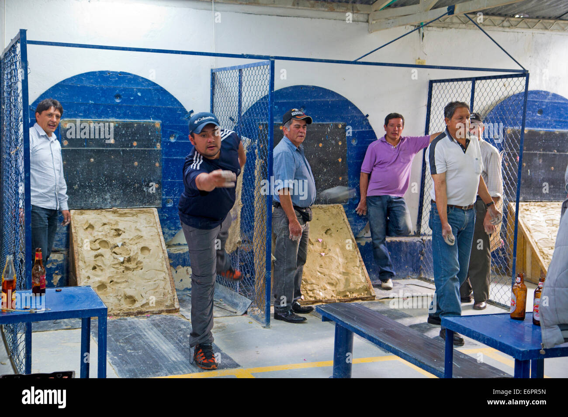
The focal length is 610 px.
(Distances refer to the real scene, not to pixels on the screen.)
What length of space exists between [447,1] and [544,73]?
90.8 inches

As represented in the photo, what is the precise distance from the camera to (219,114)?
301 inches

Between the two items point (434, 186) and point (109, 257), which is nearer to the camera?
point (434, 186)

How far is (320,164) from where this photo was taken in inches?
321

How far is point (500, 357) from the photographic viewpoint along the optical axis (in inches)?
227

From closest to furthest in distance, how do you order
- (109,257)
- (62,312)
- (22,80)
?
(62,312) → (22,80) → (109,257)

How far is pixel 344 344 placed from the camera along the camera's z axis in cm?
486

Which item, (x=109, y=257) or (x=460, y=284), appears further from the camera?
(x=109, y=257)

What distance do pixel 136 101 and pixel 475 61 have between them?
493 cm

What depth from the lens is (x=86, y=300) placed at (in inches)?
149

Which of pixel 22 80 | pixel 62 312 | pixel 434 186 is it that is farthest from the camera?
pixel 434 186

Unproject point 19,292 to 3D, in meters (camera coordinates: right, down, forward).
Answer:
(-1.64, 0.52, 3.81)

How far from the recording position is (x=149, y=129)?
24.2ft

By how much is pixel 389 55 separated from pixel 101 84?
3912 millimetres

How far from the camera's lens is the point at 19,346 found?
539cm

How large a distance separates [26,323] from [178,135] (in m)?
3.56

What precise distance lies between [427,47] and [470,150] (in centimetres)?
356

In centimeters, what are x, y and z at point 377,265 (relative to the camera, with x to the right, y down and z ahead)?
(129, 79, 845)

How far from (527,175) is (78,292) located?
24.1 feet

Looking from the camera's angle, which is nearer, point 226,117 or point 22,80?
point 22,80

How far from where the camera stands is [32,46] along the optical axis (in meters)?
6.90
